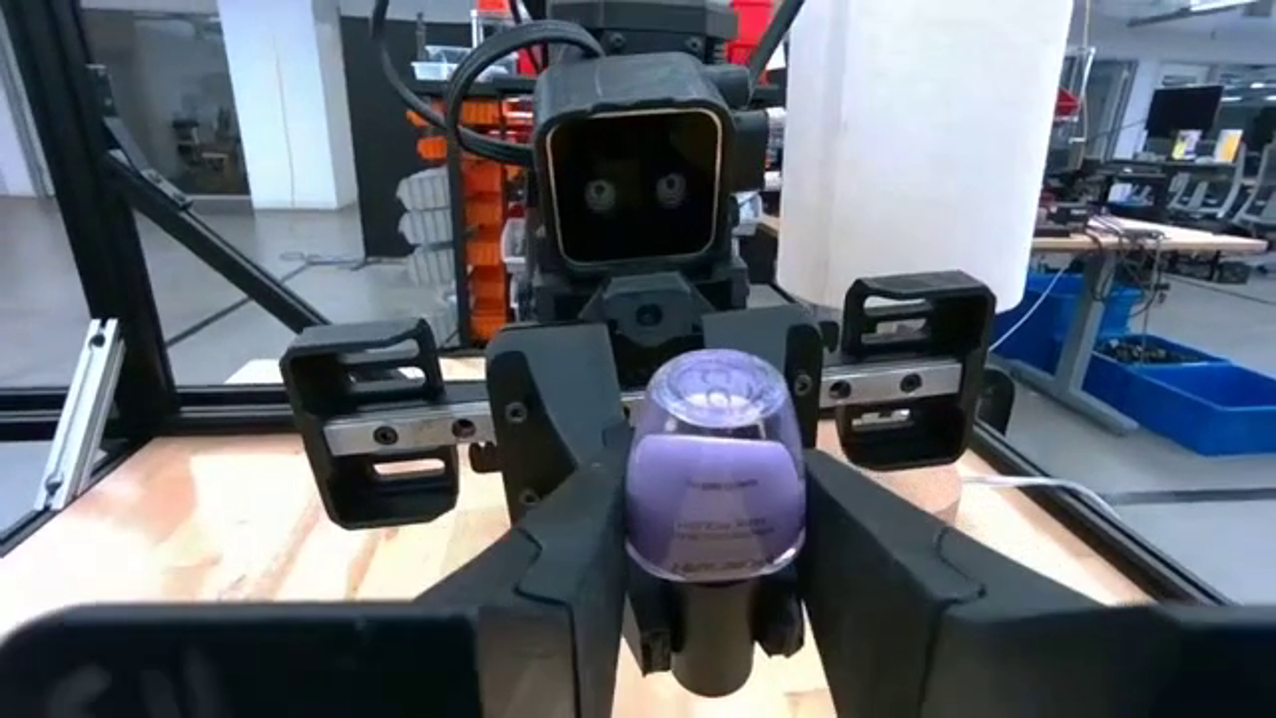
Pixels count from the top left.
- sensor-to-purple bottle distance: 0.08 metres
